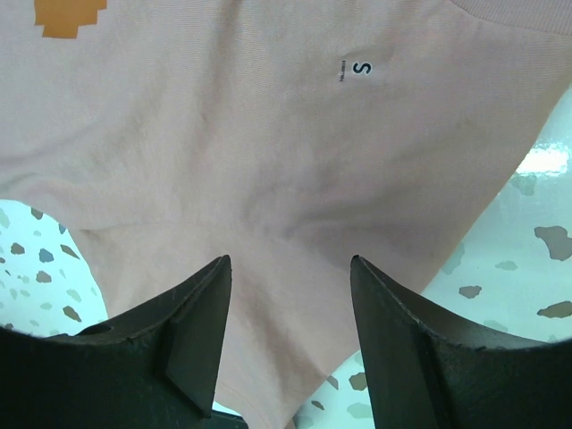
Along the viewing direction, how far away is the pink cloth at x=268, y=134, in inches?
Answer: approx. 6.7 in
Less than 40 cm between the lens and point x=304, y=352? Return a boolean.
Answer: true
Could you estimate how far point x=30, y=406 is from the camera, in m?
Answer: approx. 0.041 m
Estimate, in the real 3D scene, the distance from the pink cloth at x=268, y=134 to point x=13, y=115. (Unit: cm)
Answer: approx. 17.6 cm
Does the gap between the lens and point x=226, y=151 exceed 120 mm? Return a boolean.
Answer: true
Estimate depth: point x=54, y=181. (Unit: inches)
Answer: approx. 8.8 in
